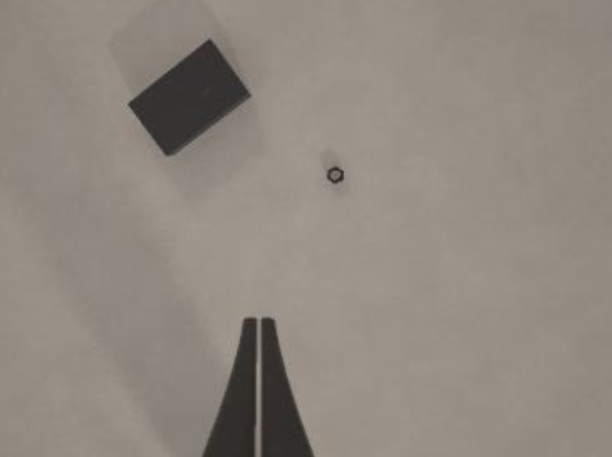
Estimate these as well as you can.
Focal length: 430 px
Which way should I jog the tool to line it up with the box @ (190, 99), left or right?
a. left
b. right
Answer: a
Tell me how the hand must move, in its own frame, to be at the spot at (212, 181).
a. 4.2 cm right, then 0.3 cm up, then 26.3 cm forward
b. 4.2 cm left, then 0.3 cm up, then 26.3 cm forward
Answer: b
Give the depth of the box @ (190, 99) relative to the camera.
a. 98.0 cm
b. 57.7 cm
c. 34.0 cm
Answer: c
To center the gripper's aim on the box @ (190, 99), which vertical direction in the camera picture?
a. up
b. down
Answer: a
